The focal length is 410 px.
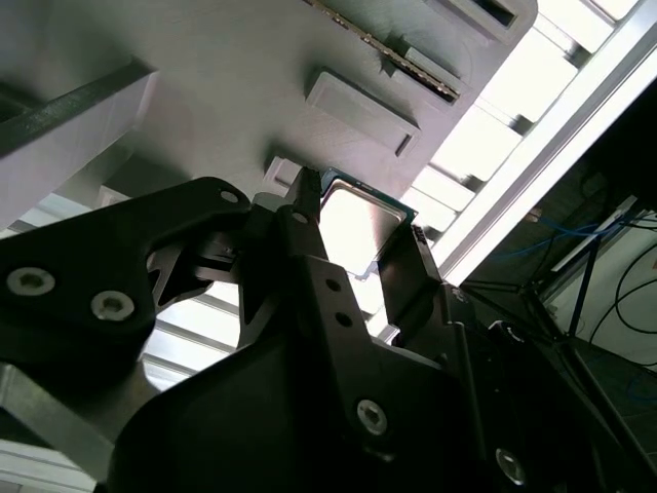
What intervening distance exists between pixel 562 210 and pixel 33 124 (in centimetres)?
137.7

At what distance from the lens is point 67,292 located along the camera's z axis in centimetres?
6.4

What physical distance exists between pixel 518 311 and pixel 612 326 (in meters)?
0.314

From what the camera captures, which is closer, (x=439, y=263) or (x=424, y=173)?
(x=424, y=173)

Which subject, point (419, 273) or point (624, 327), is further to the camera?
point (624, 327)

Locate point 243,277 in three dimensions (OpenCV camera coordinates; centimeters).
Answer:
(-2.3, 0.9, 11.1)

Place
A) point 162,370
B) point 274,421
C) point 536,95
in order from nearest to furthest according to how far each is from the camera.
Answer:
point 274,421 < point 536,95 < point 162,370

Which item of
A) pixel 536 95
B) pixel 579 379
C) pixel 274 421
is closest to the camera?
pixel 274 421

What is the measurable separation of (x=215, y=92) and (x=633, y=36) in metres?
0.206

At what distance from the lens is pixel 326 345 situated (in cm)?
7.2

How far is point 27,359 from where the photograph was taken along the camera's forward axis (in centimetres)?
6.1

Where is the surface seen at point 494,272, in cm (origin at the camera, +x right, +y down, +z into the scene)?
(56.1, 9.6, 136.3)

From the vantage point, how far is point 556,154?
22.8cm

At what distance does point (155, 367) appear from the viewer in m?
0.323

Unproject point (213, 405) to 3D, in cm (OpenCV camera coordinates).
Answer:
(-1.7, 2.4, 6.1)

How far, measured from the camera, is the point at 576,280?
1.186 meters

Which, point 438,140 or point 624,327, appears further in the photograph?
point 624,327

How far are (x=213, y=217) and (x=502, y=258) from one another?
1.373 meters

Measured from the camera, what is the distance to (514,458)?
68 millimetres

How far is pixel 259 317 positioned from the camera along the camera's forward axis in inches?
3.92

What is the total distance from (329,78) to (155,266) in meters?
0.132

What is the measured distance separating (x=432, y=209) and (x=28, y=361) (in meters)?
0.219

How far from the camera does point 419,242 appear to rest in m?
0.143
